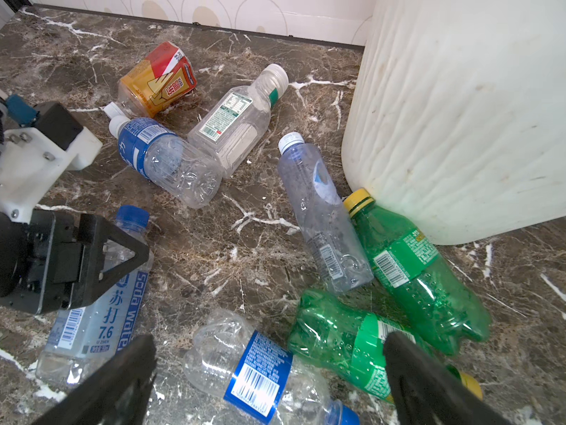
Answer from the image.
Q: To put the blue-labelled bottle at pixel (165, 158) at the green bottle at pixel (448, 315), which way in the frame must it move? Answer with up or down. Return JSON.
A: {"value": "down"}
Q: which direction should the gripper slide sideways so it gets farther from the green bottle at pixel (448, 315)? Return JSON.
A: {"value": "left"}
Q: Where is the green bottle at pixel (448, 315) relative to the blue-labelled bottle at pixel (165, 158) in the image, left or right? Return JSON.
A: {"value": "right"}
